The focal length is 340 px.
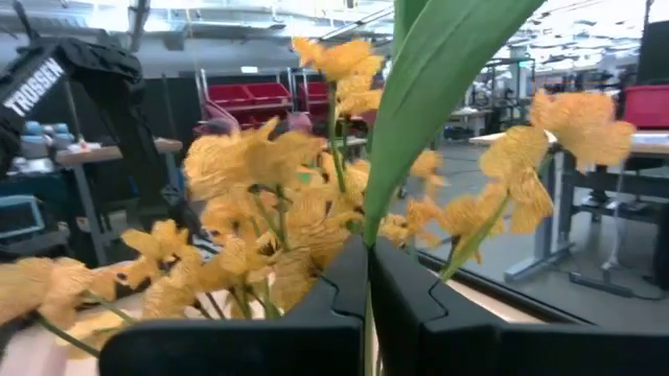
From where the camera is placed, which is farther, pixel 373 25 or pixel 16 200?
pixel 373 25

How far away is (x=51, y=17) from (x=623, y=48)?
671.1 centimetres

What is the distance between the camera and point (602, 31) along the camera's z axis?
418.3 centimetres

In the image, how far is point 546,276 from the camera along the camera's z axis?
6.745 ft

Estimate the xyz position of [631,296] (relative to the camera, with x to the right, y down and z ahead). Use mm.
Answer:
(1587, 574, 1789)

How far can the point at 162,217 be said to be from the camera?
592 mm

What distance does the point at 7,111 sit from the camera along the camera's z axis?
35.1cm

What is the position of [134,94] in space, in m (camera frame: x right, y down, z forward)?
(-0.314, -0.148, 0.519)

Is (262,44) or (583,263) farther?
(262,44)

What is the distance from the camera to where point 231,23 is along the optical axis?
4315 millimetres

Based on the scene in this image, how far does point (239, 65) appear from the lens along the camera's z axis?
14.689ft

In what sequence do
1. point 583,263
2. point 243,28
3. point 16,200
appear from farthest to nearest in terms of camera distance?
point 243,28
point 583,263
point 16,200

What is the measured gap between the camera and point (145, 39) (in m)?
4.17

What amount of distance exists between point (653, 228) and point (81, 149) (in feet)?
13.05

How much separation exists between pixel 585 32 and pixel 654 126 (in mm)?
3319

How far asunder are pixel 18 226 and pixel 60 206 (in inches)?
10.89

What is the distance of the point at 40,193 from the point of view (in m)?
2.09

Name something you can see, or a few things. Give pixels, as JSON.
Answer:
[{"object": "leaf", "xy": [440, 85]}]
